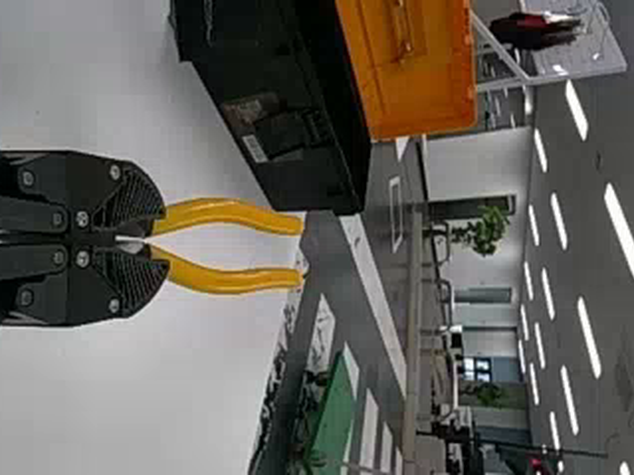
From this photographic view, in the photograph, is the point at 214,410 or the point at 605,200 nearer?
the point at 214,410

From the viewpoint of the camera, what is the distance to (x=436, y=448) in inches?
242.65

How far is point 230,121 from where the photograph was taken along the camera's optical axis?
0.567 meters

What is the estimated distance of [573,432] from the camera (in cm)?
767.2

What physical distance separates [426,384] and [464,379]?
16.828ft

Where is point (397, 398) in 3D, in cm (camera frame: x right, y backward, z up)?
(109.0, -592.7, -221.2)

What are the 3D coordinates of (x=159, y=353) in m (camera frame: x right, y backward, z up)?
(-0.159, -0.426, -0.117)

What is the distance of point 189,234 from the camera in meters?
0.488

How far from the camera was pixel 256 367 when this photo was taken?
61.6cm

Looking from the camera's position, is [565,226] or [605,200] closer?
[605,200]

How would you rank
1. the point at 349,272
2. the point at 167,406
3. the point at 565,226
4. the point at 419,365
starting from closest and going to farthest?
the point at 167,406 → the point at 349,272 → the point at 419,365 → the point at 565,226

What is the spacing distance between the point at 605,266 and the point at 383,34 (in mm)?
6364

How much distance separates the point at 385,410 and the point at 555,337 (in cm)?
512.0

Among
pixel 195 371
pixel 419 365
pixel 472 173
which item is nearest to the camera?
pixel 195 371

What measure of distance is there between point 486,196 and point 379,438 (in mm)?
7208

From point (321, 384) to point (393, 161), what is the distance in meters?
4.677

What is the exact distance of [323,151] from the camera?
1.859 ft

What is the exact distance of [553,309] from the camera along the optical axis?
28.222 ft

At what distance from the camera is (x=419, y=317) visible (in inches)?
293.64

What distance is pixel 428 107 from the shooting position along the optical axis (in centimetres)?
74.3

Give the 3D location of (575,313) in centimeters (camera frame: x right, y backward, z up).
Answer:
(431.8, -731.9, -127.8)

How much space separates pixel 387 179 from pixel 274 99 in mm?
5867

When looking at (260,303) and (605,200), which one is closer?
(260,303)
